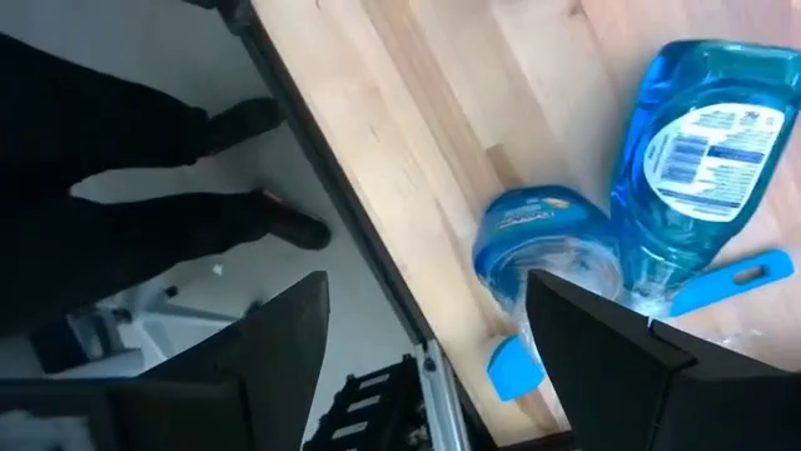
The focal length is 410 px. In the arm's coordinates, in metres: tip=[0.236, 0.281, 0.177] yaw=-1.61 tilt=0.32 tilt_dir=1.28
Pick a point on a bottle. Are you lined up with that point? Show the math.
Bottle: pixel (716, 108)
Where the gripper would land: (495, 178)
Offset right in the picture: about 0.108 m
Offset up in the picture: about 0.048 m
Picture right, in the arm's axes = (cos(yaw), sin(yaw)) = (cos(-1.61), sin(-1.61)) = (-0.039, -0.999)
Picture up, in the arm's axes = (-sin(yaw), cos(yaw)) = (0.999, -0.039)
Move = offset right * picture right + offset up * picture up = 0.108 * (-0.039, -0.999) + 0.048 * (0.999, -0.039) = (0.044, -0.110) m
Goal = tip + move = (0.236, 0.281) + (0.044, -0.110) = (0.280, 0.171) m
Length of the move = sqrt(0.044^2 + (-0.110)^2) = 0.118 m
Lined up (within 0.02 m)? 0.118 >= 0.02, so no
